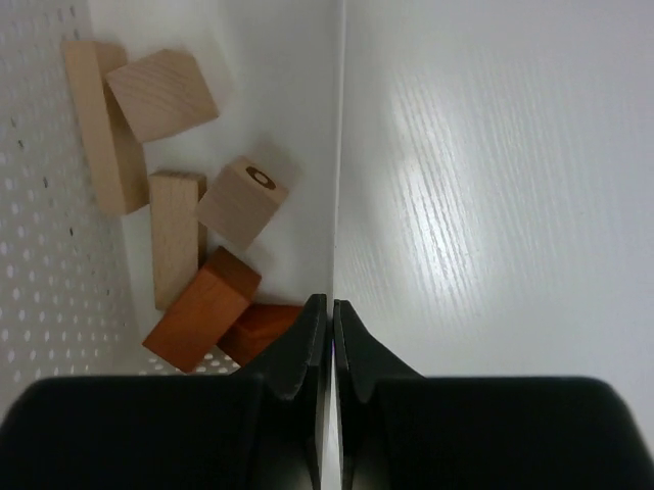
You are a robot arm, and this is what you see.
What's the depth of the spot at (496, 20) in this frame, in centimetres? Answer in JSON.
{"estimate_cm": 17.4}
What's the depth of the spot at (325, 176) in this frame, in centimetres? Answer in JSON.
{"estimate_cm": 20.2}
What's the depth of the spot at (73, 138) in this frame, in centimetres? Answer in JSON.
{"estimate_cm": 17.8}
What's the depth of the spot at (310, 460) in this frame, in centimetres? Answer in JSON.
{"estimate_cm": 6.5}
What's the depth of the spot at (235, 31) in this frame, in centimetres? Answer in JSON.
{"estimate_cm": 18.3}
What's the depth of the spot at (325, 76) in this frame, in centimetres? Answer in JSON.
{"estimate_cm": 18.6}
